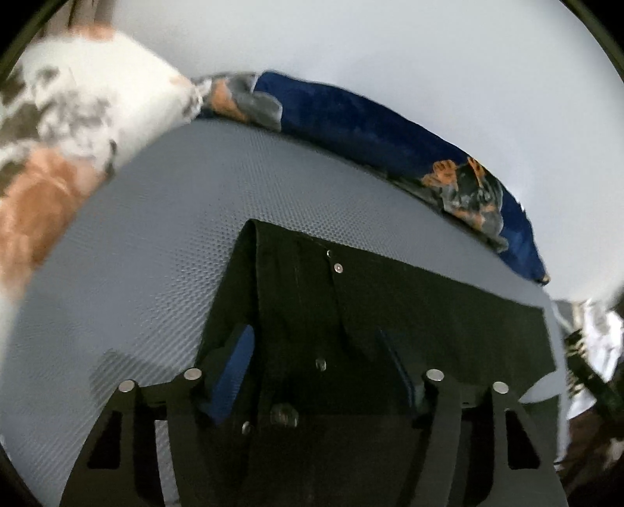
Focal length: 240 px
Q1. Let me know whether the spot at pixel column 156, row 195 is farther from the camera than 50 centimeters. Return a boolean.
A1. false

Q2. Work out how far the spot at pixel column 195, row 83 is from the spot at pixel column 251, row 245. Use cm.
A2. Close to 35.0 centimeters.

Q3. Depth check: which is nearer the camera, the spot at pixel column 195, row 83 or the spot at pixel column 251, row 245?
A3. Should be the spot at pixel column 251, row 245.

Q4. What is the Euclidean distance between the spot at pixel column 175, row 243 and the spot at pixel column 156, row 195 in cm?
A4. Best guess: 7.2 centimeters.

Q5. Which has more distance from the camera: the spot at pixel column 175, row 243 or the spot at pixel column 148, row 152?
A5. The spot at pixel column 148, row 152 is deeper.

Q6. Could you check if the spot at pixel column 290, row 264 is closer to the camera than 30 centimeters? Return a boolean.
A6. true

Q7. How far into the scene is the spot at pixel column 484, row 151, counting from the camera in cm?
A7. 37.3 centimeters or so.

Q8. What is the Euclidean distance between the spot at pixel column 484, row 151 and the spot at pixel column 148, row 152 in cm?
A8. Estimated: 60.4 centimeters.

